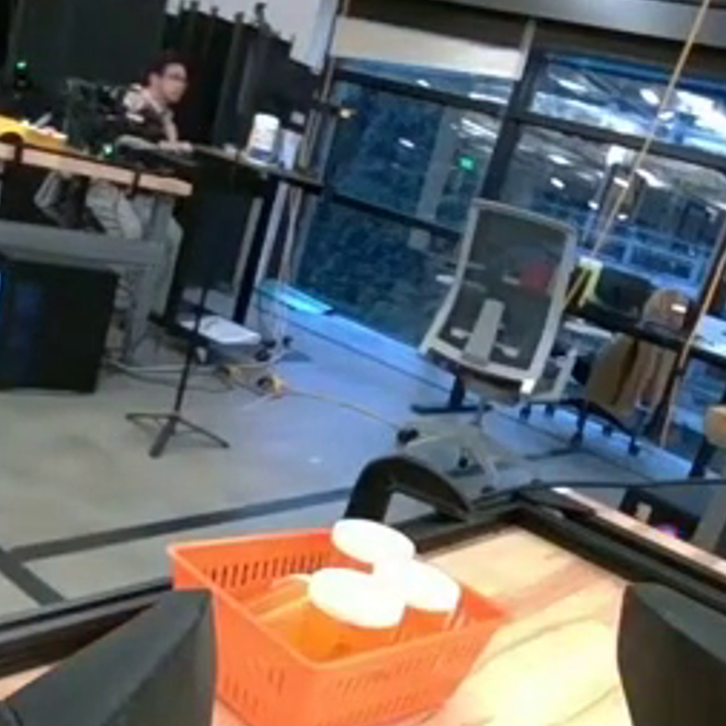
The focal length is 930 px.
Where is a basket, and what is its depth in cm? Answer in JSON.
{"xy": [308, 701], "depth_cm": 39.4}
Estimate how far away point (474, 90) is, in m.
4.609
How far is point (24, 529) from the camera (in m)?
2.327
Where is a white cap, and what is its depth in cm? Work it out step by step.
Pixel: (351, 592)
Edges: (315, 577), (399, 619)
Size in the image = √((399 − 315)² + (619 − 577)²) = 94 px
Actual size ≈ 4.3 cm
Distance = focal length × actual size / size in the image = 930 × 4.3 / 94 = 42.5 cm
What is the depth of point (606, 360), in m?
3.706
